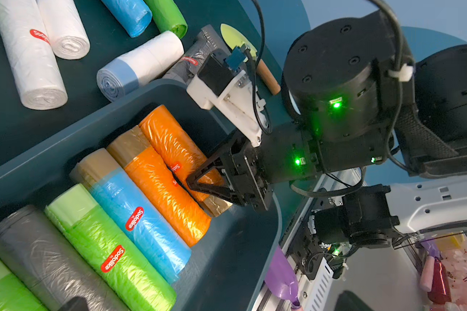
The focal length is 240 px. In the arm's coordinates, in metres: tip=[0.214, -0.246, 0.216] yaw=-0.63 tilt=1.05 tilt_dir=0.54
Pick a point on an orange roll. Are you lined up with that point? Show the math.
Orange roll: pixel (131, 150)
Going straight down, the gripper lands at: (107, 291)
Gap right in the picture ≈ 0.001 m
Gap up in the picture ≈ 0.129 m
Picture right, in the arm's axes = (cos(yaw), sin(yaw)) = (cos(-0.63), sin(-0.63)) = (0.808, -0.589)
Picture up, in the arm's axes = (-sin(yaw), cos(yaw)) = (0.589, 0.808)
Move = gap right × picture right + gap up × picture up = 0.001 × (0.808, -0.589) + 0.129 × (0.589, 0.808) = (0.077, 0.104) m
New position = tip + move = (0.214, -0.246) + (0.077, 0.104) = (0.291, -0.142) m
Length of the move = √(0.077² + 0.104²) = 0.129 m
Lined up (within 0.02 m)? 0.129 ≥ 0.02, so no
